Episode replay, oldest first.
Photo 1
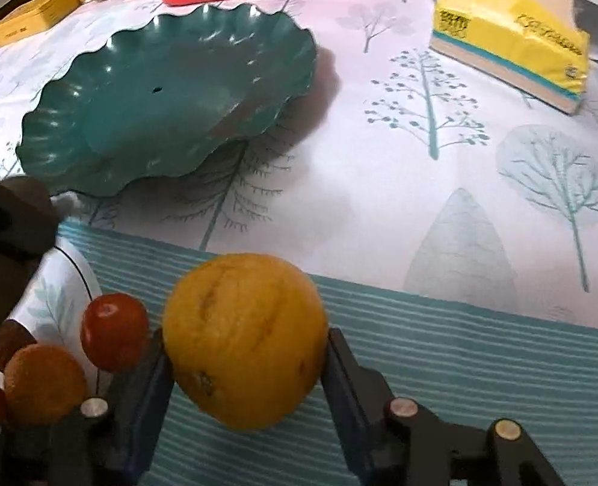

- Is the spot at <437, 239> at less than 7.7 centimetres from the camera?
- No.
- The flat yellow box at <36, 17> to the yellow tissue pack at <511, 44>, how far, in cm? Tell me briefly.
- Estimated: 67.1 centimetres.
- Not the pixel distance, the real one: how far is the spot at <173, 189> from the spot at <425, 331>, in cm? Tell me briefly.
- Estimated: 15.7 centimetres.
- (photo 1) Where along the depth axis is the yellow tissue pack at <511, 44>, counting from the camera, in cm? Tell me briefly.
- I'd estimate 21.7 centimetres.
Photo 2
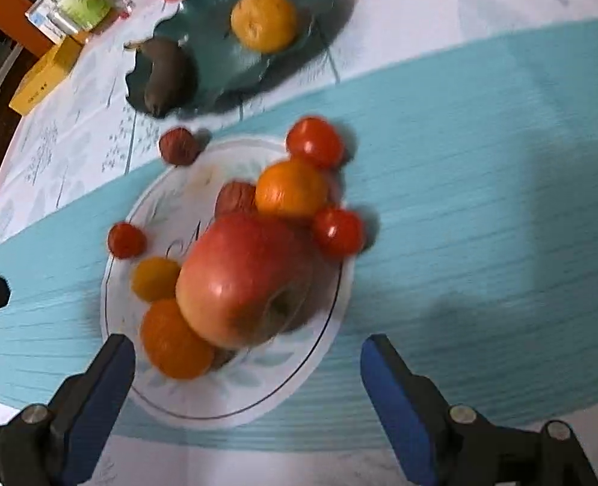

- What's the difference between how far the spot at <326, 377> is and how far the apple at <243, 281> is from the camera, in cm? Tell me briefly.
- Around 2.9 centimetres deeper.
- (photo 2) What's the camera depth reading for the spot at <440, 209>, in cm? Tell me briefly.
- Depth: 18.4 centimetres.
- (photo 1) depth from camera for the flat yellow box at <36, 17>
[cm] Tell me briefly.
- Looks like 41.4 centimetres.
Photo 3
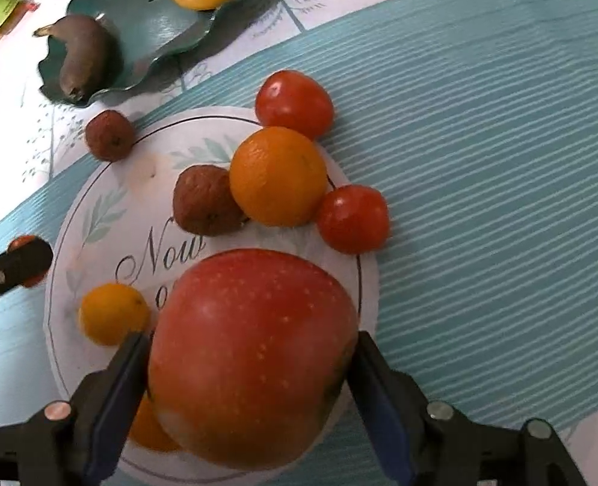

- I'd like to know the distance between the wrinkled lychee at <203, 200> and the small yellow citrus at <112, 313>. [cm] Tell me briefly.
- Just about 6.7 centimetres.
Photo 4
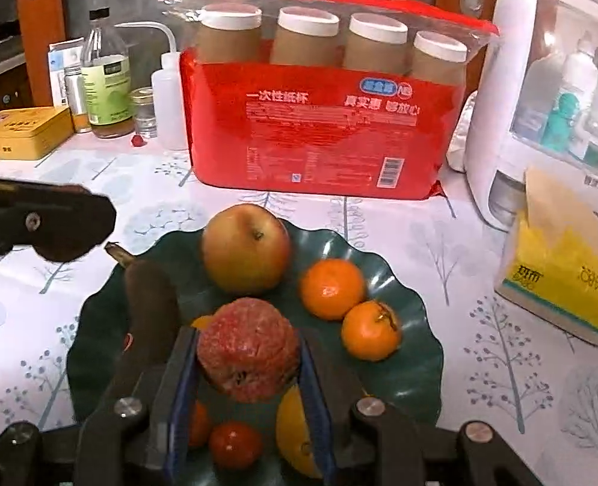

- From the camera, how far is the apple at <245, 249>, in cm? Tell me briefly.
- 24.3 centimetres from the camera.
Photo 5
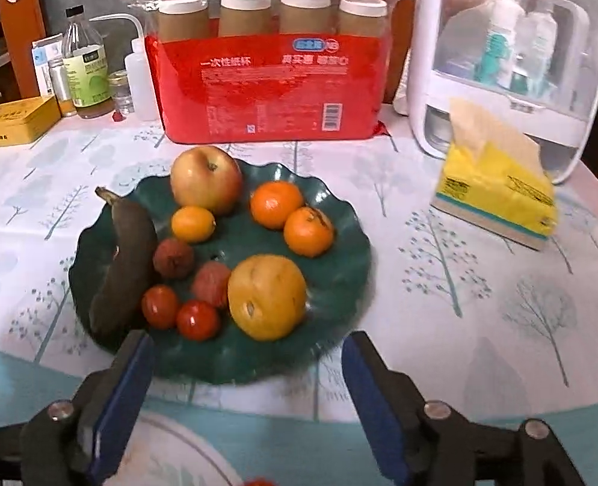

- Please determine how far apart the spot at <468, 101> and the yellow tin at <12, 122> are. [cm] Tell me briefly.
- ~65.9 centimetres
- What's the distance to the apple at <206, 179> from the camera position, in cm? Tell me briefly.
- That's 30.1 centimetres.
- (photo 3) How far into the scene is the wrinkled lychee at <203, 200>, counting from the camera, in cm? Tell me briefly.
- That's 14.7 centimetres.
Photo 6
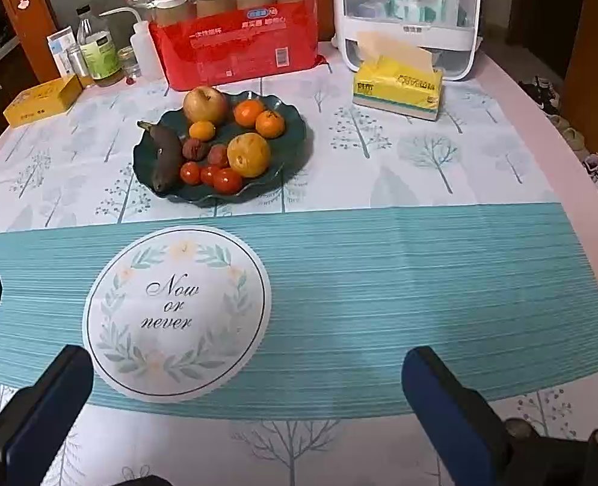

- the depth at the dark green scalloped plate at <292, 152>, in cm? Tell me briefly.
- 44.9 centimetres.
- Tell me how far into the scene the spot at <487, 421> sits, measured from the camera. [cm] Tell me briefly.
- That's 7.6 centimetres.
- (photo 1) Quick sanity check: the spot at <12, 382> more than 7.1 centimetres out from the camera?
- Yes.
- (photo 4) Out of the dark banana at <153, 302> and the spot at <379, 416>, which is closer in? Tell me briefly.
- The spot at <379, 416>, it seems.
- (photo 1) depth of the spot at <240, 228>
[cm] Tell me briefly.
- Its depth is about 18.9 centimetres.
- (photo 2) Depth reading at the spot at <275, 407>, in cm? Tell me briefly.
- The spot at <275, 407> sits about 18.1 centimetres away.
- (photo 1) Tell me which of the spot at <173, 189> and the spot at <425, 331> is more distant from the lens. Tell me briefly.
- The spot at <173, 189>.
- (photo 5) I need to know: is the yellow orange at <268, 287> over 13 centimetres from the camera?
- Yes.
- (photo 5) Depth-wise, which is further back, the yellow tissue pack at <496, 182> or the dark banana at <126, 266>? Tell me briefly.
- The more distant is the yellow tissue pack.
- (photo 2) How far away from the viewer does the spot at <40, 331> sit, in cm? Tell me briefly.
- 29.1 centimetres, roughly.
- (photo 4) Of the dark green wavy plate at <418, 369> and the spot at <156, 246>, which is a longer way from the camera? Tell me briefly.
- The spot at <156, 246> is the more distant one.
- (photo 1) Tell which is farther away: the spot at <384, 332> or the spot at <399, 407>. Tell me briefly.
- My answer is the spot at <384, 332>.
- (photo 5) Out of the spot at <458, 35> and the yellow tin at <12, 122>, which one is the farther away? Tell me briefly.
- The yellow tin at <12, 122> lies farther out.
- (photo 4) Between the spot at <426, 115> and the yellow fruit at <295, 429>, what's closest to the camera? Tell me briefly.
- Should be the yellow fruit at <295, 429>.
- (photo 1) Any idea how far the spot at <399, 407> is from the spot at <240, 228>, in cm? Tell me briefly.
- My estimate is 13.3 centimetres.
